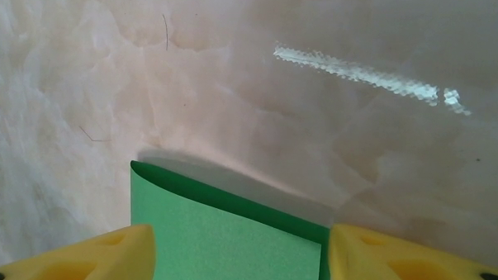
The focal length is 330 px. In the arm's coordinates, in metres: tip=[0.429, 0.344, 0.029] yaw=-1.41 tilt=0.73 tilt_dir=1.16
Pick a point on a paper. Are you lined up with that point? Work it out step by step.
Paper: at (225, 253)
Going straight down, the gripper lands at: (269, 222)
Gap right in the picture: about -0.020 m
Gap up in the picture: about -0.017 m
Picture right, in the arm's axes = (cos(yaw), sin(yaw)) = (cos(-1.41), sin(-1.41)) = (0.160, -0.987)
Picture up, in the arm's axes = (-sin(yaw), cos(yaw)) = (0.987, 0.160)
Move = gap right * picture right + gap up * picture up = -0.020 * (0.160, -0.987) + (-0.017) * (0.987, 0.160) = (-0.020, 0.017) m
Goal = tip + move = (0.429, 0.344) + (-0.020, 0.017) = (0.409, 0.361) m
Distance to move = sqrt((-0.020)^2 + 0.017^2) = 0.026 m
Lined up (within 0.02 m)? 0.026 >= 0.02, so no
